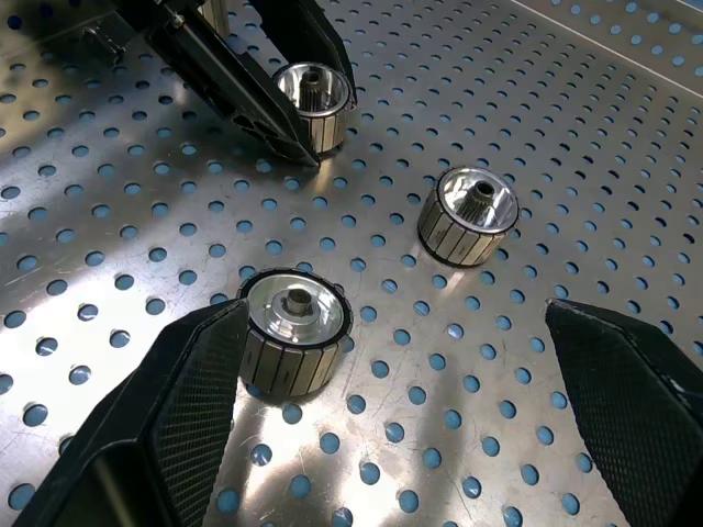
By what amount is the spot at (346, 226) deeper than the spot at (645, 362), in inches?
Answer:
about 4.5 inches
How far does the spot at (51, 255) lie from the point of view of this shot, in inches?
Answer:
about 5.9 inches
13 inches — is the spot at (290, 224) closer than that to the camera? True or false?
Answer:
true
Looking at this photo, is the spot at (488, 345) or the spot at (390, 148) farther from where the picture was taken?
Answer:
the spot at (390, 148)
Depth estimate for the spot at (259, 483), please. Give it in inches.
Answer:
about 4.9 inches
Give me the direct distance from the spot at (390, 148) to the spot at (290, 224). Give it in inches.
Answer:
about 2.6 inches
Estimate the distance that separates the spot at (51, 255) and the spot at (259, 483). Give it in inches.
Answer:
about 4.2 inches
